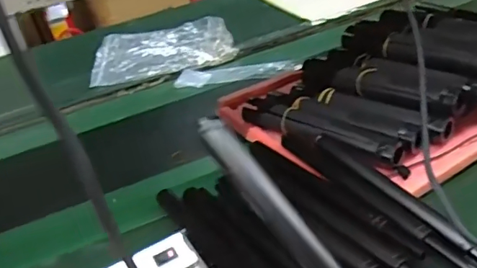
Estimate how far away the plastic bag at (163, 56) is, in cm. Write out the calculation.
Opposite edges: (93, 62), (233, 37)
Physical size: about 31.3 cm
Size in the image = sqrt((233 - 93)^2 + (62 - 37)^2) = 142 px
Focal length: about 490 px
Depth = focal length * physical size / size in the image = 490 * 31.3 / 142 = 108.0 cm
